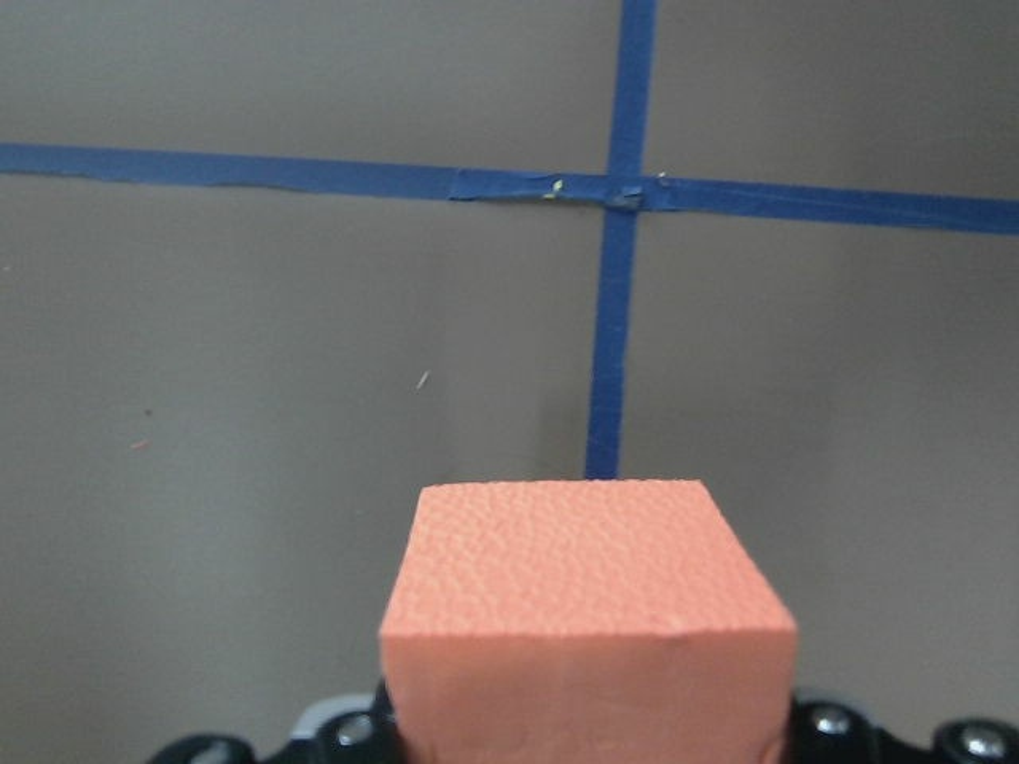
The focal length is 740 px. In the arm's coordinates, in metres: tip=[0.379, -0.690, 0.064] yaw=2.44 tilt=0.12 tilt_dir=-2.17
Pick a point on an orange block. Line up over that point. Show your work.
Orange block: pixel (575, 621)
Where the gripper would land: (557, 577)
Error right in the image ≈ -0.001 m
Error up in the image ≈ 0.023 m (measured parallel to the ground, though from here the point appears below the landing spot)
Image right, in the arm's axes = (cos(yaw), sin(yaw)) = (cos(2.44), sin(2.44)) = (-0.764, 0.645)
Image up, in the arm's axes = (-sin(yaw), cos(yaw)) = (-0.645, -0.764)
Move = error right × image right + error up × image up = -0.001 × (-0.764, 0.645) + 0.023 × (-0.645, -0.764) = (-0.014, -0.018) m
New position = tip + move = (0.379, -0.690) + (-0.014, -0.018) = (0.365, -0.708) m
Distance to move = √((-0.014)² + (-0.018)²) = 0.023 m
Lined up already (within 0.02 m)? 0.023 ≥ 0.02, so no
